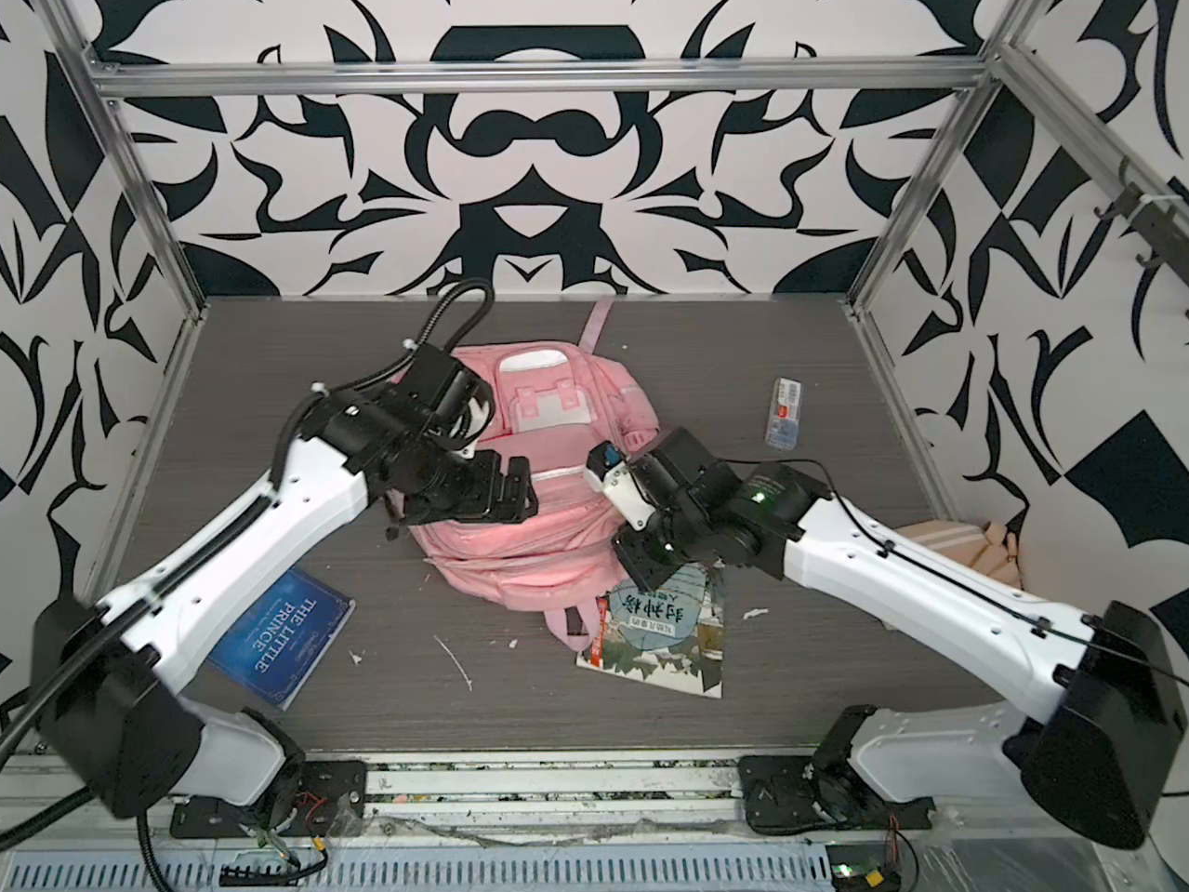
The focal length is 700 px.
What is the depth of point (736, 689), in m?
0.826
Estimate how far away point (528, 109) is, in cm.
102.9
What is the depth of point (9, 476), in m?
0.830
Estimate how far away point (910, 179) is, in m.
1.108
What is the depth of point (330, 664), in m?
0.851
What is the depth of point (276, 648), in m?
0.849
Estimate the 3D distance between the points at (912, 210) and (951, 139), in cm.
12.2
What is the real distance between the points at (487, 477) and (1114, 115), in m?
0.796
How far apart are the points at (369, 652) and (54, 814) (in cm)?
44.2
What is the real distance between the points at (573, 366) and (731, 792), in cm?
58.6
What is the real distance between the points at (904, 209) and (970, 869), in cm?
88.2
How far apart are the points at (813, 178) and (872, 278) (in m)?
0.241
